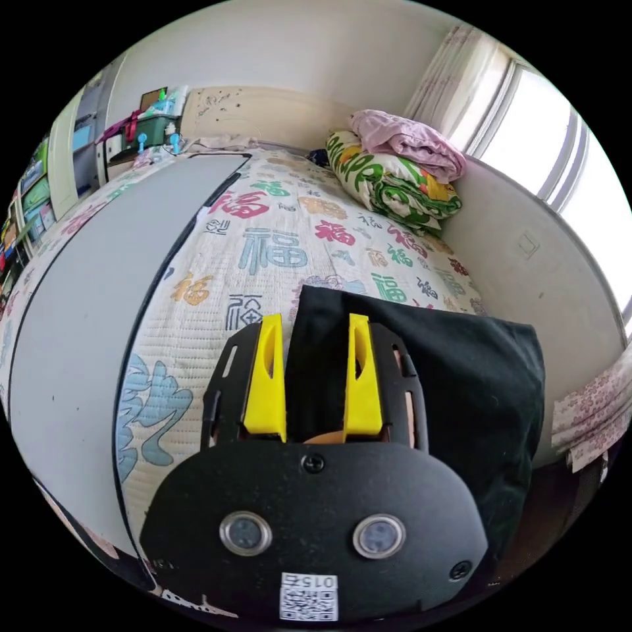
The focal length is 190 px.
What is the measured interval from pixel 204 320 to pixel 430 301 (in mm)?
1112

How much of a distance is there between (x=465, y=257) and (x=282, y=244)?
1.874 metres

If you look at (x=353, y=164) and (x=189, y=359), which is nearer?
(x=189, y=359)

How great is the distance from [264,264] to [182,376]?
485 millimetres

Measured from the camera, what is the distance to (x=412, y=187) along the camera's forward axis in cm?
131.3

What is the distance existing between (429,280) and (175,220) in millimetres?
1542

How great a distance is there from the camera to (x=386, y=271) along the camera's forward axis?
971 millimetres

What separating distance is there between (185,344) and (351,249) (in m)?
0.896

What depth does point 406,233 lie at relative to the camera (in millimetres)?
1526

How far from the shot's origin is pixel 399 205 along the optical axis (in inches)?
57.03

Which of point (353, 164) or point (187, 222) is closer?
point (187, 222)

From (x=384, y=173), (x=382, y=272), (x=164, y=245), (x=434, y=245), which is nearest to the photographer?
(x=164, y=245)

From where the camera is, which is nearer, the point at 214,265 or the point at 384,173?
the point at 214,265

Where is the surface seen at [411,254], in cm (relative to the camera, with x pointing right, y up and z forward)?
(75.8, 50.6, 126.0)

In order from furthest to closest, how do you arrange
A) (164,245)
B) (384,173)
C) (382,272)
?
1. (384,173)
2. (382,272)
3. (164,245)

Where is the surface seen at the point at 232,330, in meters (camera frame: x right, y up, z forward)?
(-0.230, -0.028, 0.502)

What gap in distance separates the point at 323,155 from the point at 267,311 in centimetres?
309.8

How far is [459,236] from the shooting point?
1504mm

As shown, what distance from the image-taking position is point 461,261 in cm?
153.2

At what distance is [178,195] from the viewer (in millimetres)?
809

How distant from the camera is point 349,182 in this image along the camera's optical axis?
4.731 ft

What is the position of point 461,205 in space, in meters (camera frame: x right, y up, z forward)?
(1.586, 1.226, 1.377)

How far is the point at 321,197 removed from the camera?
1.332 m
